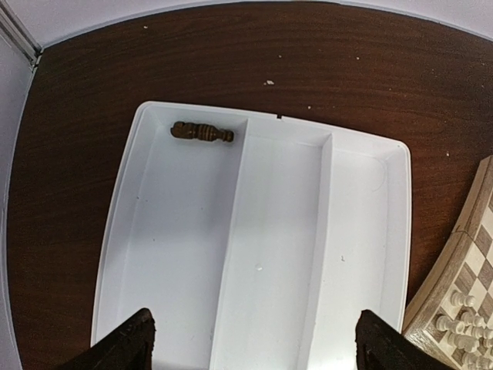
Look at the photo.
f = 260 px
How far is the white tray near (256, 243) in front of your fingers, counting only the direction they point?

I'd say 13.4 cm.

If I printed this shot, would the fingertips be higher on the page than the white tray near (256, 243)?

No.

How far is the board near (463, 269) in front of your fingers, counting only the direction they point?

I'd say 9.9 cm.

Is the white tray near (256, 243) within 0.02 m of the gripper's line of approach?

No

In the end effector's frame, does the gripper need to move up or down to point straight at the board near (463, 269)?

Move the gripper down.

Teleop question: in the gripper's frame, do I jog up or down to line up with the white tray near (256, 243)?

Shift down.

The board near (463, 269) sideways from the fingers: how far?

23.0 cm to the right, more or less.

